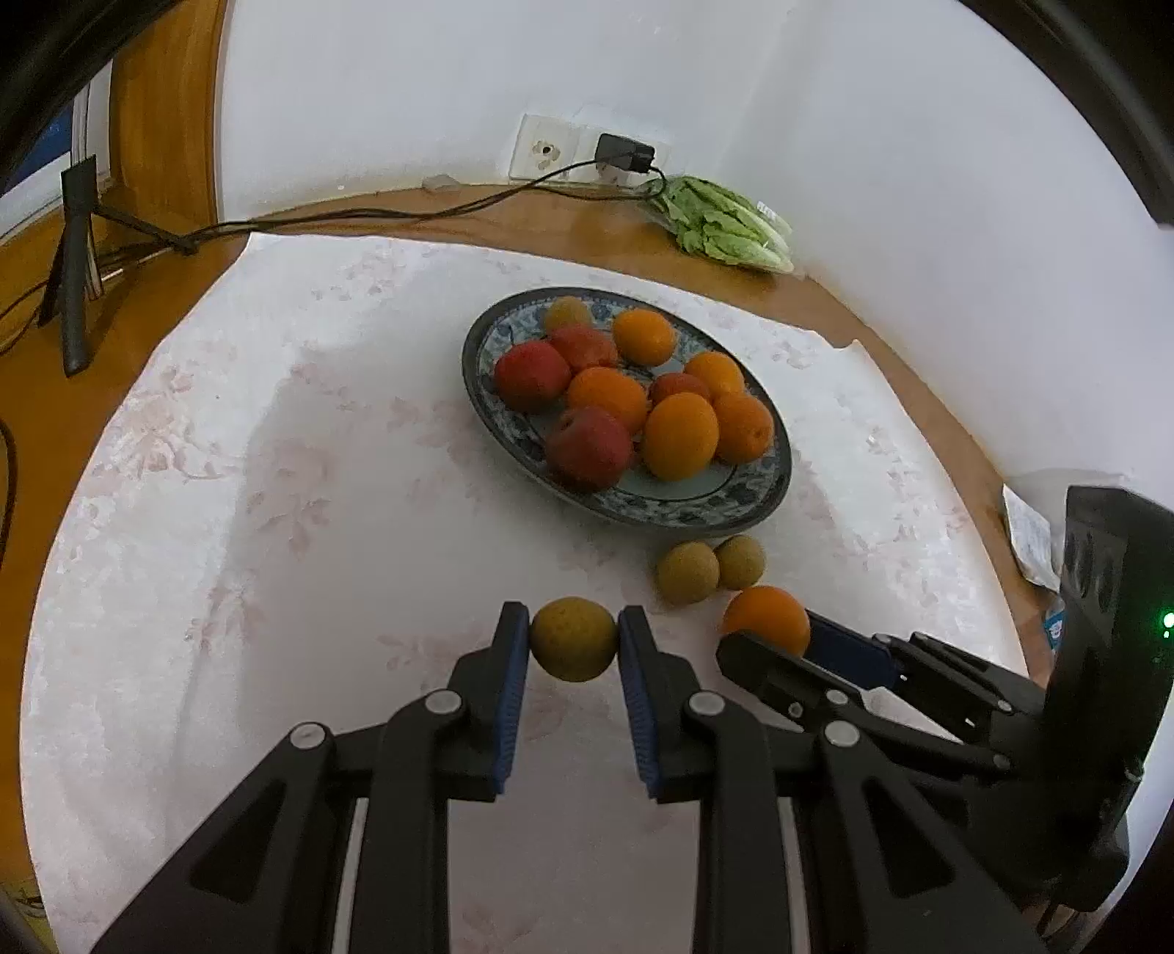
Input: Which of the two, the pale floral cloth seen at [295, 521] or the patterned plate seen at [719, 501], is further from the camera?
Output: patterned plate
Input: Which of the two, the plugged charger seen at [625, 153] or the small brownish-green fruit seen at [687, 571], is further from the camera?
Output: plugged charger
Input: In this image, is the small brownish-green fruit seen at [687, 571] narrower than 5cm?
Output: yes
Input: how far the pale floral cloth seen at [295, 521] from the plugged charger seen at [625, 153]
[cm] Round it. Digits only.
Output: 53
